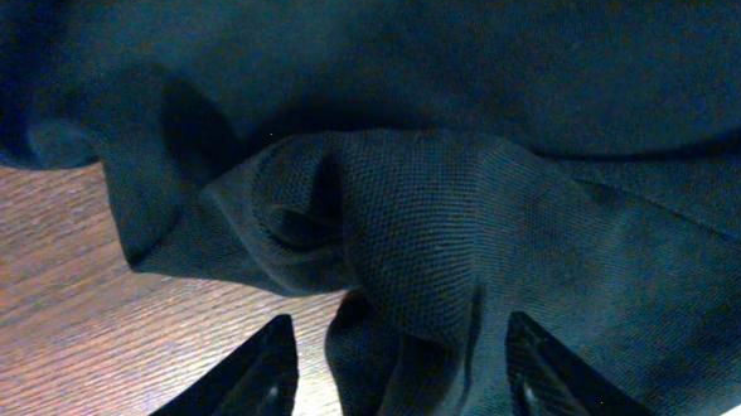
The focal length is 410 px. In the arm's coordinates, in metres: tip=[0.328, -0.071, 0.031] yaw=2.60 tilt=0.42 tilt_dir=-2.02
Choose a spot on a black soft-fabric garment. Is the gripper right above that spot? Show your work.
Black soft-fabric garment: pixel (614, 169)
Going straight down, the gripper lands at: (406, 287)
Error right in the image ≈ 0.064 m
Error up in the image ≈ 0.040 m
Image right, in the arm's axes = (cos(yaw), sin(yaw)) = (cos(2.60), sin(2.60)) = (-0.857, 0.516)
Image up, in the arm's axes = (-sin(yaw), cos(yaw)) = (-0.516, -0.857)
Move = error right × image right + error up × image up = 0.064 × (-0.857, 0.516) + 0.040 × (-0.516, -0.857) = (-0.075, -0.001) m
New position = tip + move = (0.328, -0.071) + (-0.075, -0.001) = (0.253, -0.072) m
Distance to move = √((-0.075)² + (-0.001)²) = 0.075 m
Lined up (within 0.02 m)? 0.075 ≥ 0.02, so no
